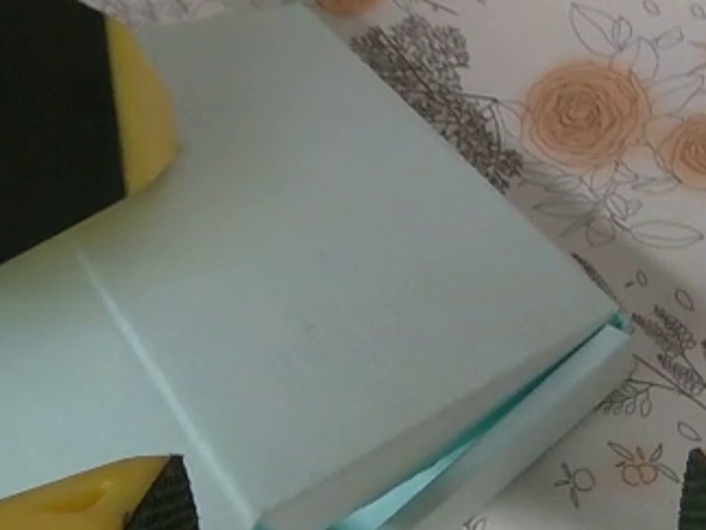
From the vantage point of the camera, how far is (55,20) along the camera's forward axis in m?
0.160

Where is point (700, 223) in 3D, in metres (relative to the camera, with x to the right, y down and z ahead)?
(0.103, -0.012, 0.244)

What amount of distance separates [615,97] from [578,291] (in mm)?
100

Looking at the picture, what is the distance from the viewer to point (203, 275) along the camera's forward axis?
18.5cm

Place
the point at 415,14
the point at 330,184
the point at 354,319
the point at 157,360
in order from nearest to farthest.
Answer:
the point at 157,360
the point at 354,319
the point at 330,184
the point at 415,14

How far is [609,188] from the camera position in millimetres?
256

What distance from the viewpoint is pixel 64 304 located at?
169 mm

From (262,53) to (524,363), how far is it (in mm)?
120

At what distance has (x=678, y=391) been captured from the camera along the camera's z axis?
0.753ft

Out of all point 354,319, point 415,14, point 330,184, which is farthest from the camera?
point 415,14

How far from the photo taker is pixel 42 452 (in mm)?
151

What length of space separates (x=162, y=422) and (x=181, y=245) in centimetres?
4.3

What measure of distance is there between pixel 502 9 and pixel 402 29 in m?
0.037

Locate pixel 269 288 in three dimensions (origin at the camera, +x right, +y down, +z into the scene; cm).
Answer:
(-1.8, 0.5, 18.8)

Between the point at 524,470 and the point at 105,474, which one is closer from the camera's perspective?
the point at 105,474

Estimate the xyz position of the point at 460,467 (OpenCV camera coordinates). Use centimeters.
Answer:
(2.3, 4.3, 18.5)

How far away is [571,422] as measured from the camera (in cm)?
22.0

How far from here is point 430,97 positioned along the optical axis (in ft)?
0.943

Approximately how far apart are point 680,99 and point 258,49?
5.25 inches

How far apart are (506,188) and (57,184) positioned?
0.488 feet

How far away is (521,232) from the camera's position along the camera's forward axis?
20.5 centimetres

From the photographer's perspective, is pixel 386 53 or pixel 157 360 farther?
pixel 386 53
